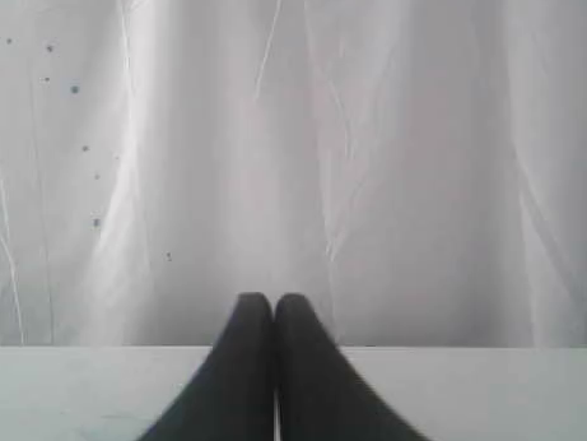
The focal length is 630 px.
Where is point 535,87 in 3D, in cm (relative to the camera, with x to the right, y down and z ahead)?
(26.6, -14.7, 70.2)

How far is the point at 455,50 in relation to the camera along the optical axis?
69.8 cm

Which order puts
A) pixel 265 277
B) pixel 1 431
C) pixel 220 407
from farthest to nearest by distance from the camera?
pixel 265 277 → pixel 1 431 → pixel 220 407

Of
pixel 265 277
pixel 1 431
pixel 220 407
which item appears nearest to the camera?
pixel 220 407

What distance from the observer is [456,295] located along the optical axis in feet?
2.517

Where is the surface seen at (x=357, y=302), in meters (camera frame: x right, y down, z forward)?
(0.077, 0.100, 0.782)

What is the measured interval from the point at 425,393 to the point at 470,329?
14.7 cm

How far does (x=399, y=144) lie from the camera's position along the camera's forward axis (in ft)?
2.392

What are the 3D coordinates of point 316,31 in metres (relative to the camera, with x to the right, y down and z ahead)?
(0.026, -0.215, 0.702)

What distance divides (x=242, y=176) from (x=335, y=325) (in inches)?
8.57

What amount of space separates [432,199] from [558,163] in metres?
0.141

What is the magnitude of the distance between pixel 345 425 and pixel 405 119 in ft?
2.206

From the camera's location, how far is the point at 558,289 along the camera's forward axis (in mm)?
752

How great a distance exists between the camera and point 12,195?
0.784 m

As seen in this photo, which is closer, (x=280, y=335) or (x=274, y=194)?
(x=280, y=335)

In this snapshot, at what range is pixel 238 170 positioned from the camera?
0.751 m

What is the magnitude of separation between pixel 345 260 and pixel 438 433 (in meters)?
0.242

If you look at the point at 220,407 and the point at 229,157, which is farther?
the point at 229,157

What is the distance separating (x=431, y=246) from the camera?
75.7cm

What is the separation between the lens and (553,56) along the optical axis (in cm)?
69.2

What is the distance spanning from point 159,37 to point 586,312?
0.585m

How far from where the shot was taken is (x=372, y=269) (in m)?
0.770
